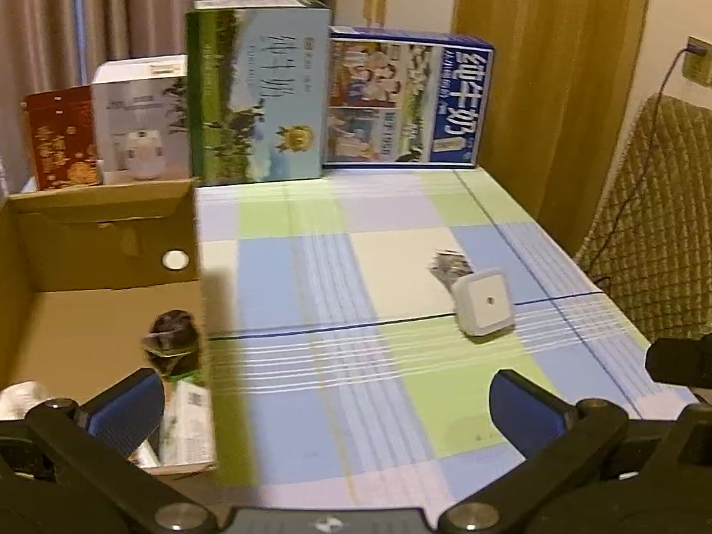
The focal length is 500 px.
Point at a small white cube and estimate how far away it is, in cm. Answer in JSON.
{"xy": [483, 300], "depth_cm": 50.6}
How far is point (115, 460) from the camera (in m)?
0.072
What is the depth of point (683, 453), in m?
0.067
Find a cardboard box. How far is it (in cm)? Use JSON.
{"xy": [409, 97], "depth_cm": 77.8}
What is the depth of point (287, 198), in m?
0.739
